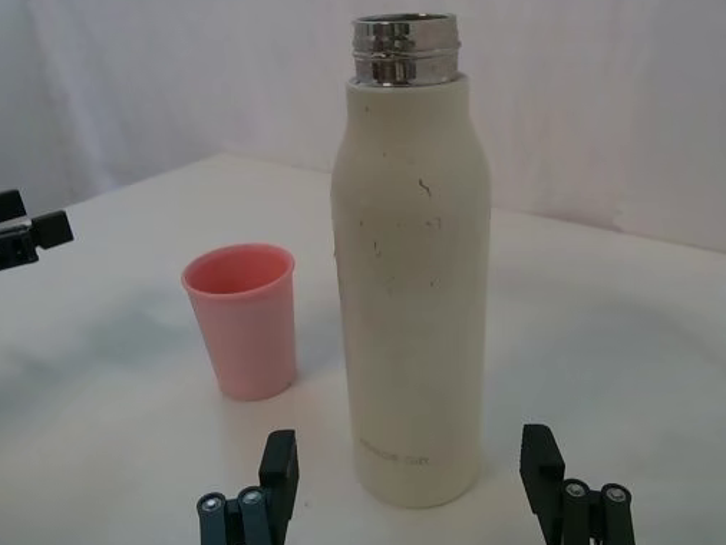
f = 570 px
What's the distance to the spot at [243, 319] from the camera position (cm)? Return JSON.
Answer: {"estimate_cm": 32.8}
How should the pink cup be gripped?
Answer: Gently by the sides, kept upright
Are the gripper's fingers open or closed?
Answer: Open, with fingers apart
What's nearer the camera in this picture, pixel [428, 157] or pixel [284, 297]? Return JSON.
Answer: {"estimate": "pixel [428, 157]"}
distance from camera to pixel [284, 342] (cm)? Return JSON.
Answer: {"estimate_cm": 35.7}
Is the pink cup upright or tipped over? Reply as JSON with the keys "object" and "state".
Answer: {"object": "pink cup", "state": "upright"}
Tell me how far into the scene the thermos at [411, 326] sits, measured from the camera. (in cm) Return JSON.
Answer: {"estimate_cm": 23.1}
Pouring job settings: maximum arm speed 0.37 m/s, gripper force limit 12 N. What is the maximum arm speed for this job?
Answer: The maximum arm speed is 0.37 m/s.
